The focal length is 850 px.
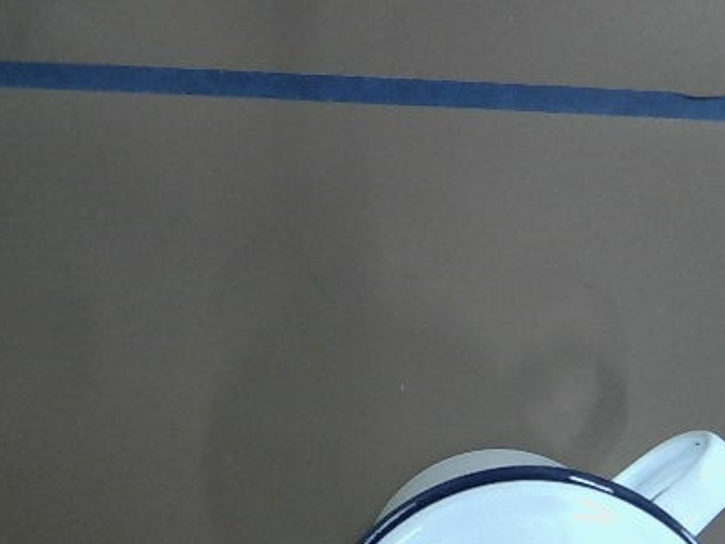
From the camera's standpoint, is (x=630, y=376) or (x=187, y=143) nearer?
(x=630, y=376)

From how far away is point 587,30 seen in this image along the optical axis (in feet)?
1.022

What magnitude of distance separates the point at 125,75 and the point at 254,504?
0.536ft

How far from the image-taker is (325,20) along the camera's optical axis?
0.320 m

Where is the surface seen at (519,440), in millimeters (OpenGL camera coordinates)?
(57, -61, -300)

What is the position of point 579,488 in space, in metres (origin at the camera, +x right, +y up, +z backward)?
(0.050, -0.050, -0.189)

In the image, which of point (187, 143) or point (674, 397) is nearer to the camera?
point (674, 397)

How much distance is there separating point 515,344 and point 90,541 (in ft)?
0.559

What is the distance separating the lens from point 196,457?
12.17 inches

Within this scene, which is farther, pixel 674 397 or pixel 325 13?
pixel 325 13

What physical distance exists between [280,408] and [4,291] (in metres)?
0.109

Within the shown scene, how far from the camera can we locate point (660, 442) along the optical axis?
0.974ft

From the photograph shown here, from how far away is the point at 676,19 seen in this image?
309 millimetres

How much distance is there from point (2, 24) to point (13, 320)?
4.28 inches

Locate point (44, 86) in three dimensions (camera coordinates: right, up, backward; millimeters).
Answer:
(-115, 67, -325)

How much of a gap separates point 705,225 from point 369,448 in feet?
0.481

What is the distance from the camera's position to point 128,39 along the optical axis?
325 mm

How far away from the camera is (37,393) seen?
31.6cm

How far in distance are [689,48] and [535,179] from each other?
7.4cm

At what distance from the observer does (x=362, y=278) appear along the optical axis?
310 mm

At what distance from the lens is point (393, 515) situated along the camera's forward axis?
19.6 cm
